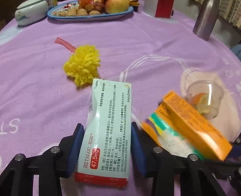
Looking through the camera, the spot at pixel 136,189 is about 9.7 cm away.
The vector from the pale green Betaloc medicine box seen at 108,127 to the yellow pompom seen at 84,66 has a length of 7.9 cm.
The distance from the camera to the pale green Betaloc medicine box seen at 108,127 is 11.0 cm.
Checking the yellow pompom seen at 84,66 against the white lidded pot seen at 31,11, the farther from the camera turns out to be the white lidded pot.
Looking at the spot at pixel 125,118 and the purple tablecloth seen at 25,78, the one further back is the purple tablecloth seen at 25,78.
Measured point to point, the spot at pixel 119,120 and the purple tablecloth seen at 25,78 are 16.6 cm apart.
